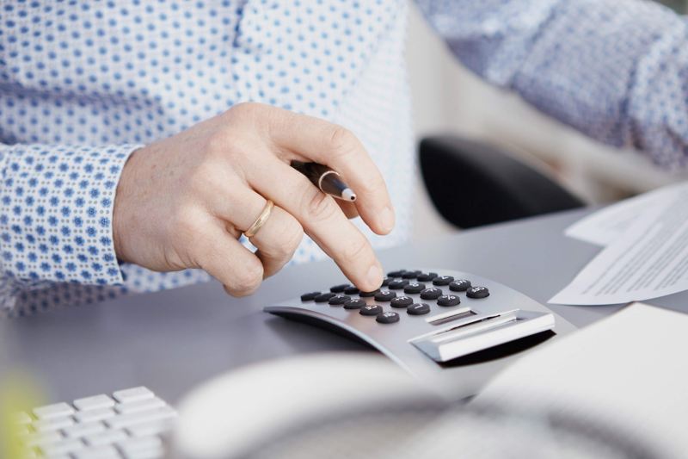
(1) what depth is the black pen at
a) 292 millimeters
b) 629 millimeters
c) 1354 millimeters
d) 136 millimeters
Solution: b) 629 millimeters
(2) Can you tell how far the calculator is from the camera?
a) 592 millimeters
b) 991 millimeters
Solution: a) 592 millimeters
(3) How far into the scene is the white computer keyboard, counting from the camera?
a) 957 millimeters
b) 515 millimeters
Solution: b) 515 millimeters
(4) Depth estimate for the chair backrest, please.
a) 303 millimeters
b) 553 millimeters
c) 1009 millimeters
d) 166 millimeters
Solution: c) 1009 millimeters
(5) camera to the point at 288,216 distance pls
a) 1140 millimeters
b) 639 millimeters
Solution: b) 639 millimeters
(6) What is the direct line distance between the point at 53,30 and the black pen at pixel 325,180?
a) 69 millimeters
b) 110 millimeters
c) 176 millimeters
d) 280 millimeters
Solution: d) 280 millimeters
